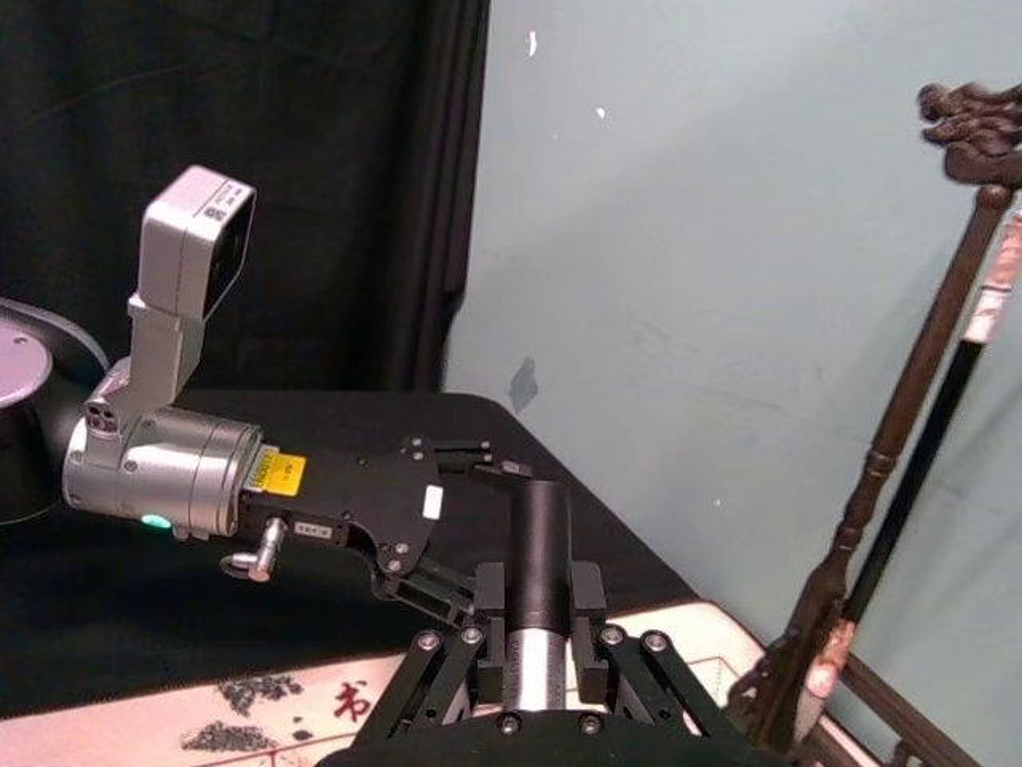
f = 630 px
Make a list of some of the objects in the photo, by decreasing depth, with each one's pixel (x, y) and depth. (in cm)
black curtain: [353, 125]; 90.7 cm
black stick: [994, 294]; 26.0 cm
carved wooden cane: [979, 128]; 26.0 cm

